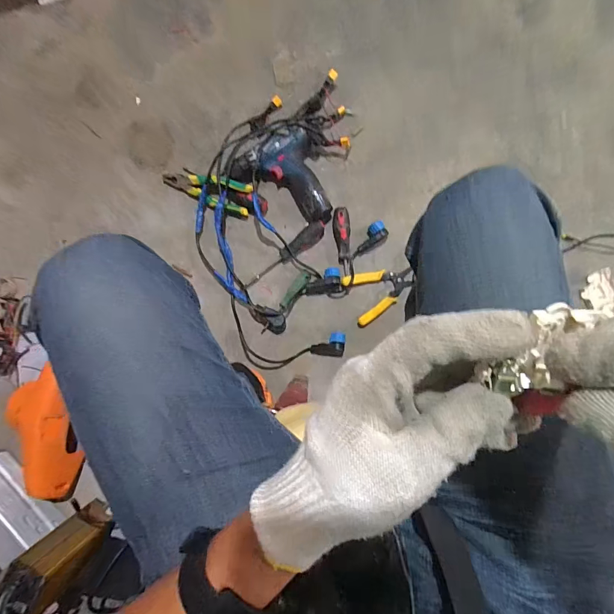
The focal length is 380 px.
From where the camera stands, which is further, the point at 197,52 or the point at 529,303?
the point at 197,52

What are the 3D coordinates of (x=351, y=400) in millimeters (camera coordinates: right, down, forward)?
(22, 47, 194)

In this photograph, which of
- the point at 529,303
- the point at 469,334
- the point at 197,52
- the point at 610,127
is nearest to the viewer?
the point at 469,334

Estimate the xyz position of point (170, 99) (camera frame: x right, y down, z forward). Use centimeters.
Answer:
(-29.5, -44.9, 82.8)

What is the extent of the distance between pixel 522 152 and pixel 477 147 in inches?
3.53

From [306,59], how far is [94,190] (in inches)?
21.07

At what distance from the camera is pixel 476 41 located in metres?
0.74

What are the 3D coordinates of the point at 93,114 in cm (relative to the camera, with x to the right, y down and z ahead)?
(-46.3, -41.9, 83.2)

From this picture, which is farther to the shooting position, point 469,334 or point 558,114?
point 558,114

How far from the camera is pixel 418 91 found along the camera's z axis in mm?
769

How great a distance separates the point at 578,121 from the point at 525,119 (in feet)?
0.33

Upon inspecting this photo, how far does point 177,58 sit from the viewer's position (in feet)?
2.73

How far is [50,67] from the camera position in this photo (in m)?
0.86

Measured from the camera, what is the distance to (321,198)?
2.508 ft

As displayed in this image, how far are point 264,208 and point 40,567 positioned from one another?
29.70 inches

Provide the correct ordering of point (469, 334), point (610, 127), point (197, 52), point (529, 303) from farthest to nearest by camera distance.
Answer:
1. point (197, 52)
2. point (610, 127)
3. point (529, 303)
4. point (469, 334)

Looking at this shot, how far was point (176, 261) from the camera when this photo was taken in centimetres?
84.3

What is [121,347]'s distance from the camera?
29.6 cm

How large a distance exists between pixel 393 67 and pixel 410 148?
0.553 ft

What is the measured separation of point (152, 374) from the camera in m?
0.30

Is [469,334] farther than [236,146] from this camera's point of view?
No

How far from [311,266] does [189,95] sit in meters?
0.46

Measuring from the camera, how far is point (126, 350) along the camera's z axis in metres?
0.30
